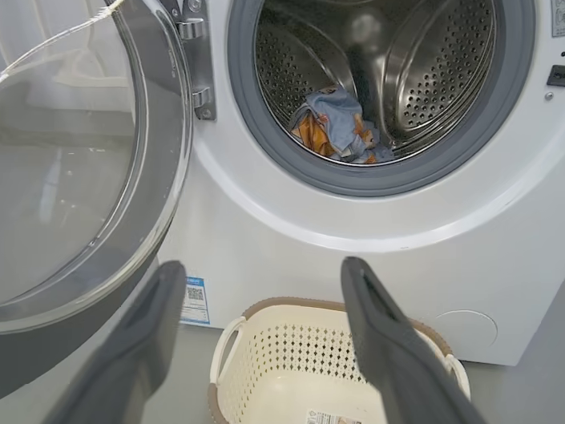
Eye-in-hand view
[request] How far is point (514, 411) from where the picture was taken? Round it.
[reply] about 56 centimeters
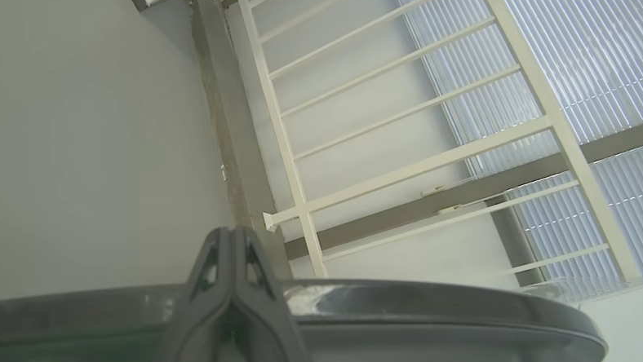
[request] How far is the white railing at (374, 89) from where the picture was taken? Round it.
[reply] about 126 centimeters
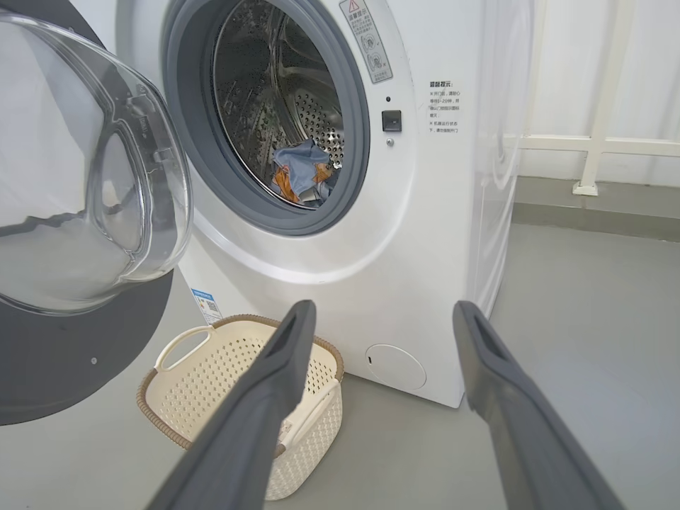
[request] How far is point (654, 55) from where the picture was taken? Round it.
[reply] about 81 centimeters
